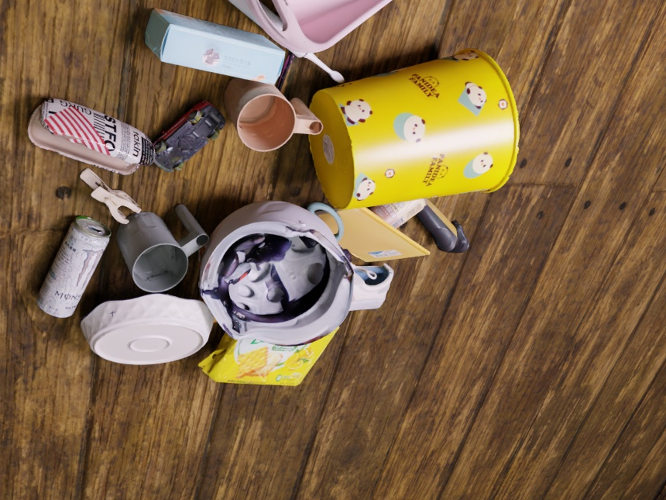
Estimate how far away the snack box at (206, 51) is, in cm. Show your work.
Edges: (145, 31), (283, 65)
Actual span ~ 19.0 cm
Apparent span = sqrt((283 - 145)**2 + (65 - 31)**2) = 142 px
Focal length ~ 710 px
Depth = focal length * actual span / apparent span = 710 * 19.0 / 142 = 95.0 cm
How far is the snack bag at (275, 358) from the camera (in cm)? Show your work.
Edges: (200, 361), (318, 358)
Actual span ~ 21.4 cm
Apparent span = sqrt((318 - 200)**2 + (361 - 358)**2) = 118 px
Depth = focal length * actual span / apparent span = 710 * 21.4 / 118 = 128.8 cm
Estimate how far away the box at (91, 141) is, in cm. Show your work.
Edges: (30, 116), (153, 160)
Actual span ~ 17.5 cm
Apparent span = sqrt((153 - 30)**2 + (160 - 116)**2) = 131 px
Depth = focal length * actual span / apparent span = 710 * 17.5 / 131 = 94.8 cm
